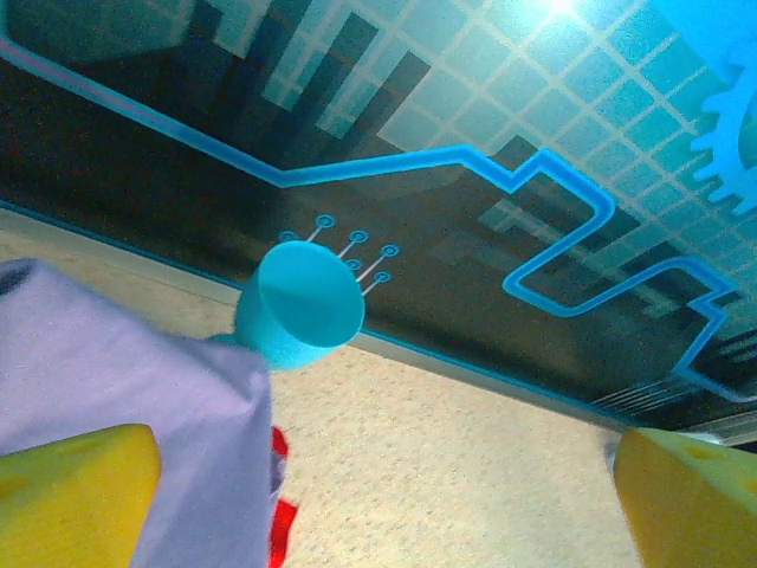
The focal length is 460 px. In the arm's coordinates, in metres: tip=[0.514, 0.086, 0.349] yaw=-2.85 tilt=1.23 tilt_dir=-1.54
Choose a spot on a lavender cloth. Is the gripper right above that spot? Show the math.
Lavender cloth: pixel (204, 511)
Where the gripper would land: (152, 557)
Gap right in the image ~ 0.019 m
Gap up in the image ~ 0.022 m
Image right, in the arm's axes = (cos(yaw), sin(yaw)) = (cos(-2.85), sin(-2.85)) = (-0.958, -0.287)
Image up, in the arm's axes = (-sin(yaw), cos(yaw)) = (0.287, -0.958)
Move = gap right * image right + gap up * image up = 0.019 * (-0.958, -0.287) + 0.022 * (0.287, -0.958) = (-0.012, -0.027) m
Target = tip + move = (0.514, 0.086) + (-0.012, -0.027) = (0.502, 0.059) m
Length of the move = sqrt((-0.012)**2 + (-0.027)**2) = 0.030 m
Lined up (within 0.02 m)? 0.030 >= 0.02, so no
